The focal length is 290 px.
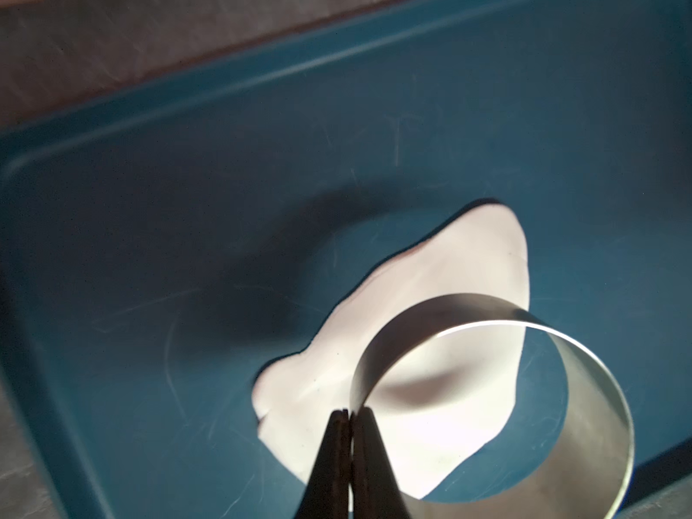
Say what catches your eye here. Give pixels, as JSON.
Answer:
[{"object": "metal ring", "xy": [595, 405]}, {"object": "dough", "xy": [433, 288]}]

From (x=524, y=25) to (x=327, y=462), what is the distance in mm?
199

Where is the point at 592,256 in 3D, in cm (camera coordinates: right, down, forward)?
(13.4, -0.2, 15.5)

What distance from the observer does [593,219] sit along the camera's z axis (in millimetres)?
154

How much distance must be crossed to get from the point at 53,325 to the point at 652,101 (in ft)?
1.05

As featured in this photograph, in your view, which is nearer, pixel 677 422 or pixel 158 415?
pixel 158 415

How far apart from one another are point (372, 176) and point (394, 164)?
1.2cm

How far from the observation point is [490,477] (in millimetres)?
158

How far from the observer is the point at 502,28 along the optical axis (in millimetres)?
145

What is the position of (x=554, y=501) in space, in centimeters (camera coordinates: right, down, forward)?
(7.1, 7.7, 9.8)

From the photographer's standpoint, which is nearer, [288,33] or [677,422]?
[288,33]

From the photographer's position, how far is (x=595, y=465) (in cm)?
9.4

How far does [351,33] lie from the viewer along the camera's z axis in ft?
0.45

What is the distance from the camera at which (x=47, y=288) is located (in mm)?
132

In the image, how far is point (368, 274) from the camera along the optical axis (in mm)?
144

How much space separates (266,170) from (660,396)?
0.25 m

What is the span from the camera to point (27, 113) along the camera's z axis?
5.19 inches
